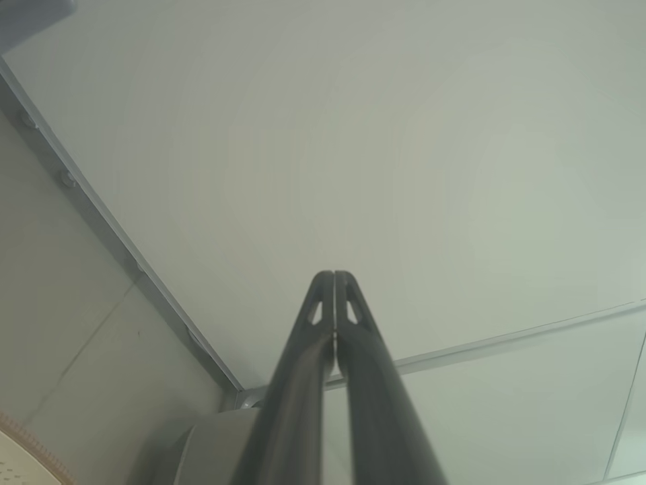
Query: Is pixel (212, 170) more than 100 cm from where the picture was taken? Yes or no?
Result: no
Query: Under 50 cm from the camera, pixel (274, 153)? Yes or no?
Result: no
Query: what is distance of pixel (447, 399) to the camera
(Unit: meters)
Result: about 0.982 m
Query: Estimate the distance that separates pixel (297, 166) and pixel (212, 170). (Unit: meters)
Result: about 0.154 m
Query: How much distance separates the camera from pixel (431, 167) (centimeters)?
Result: about 61.6 cm
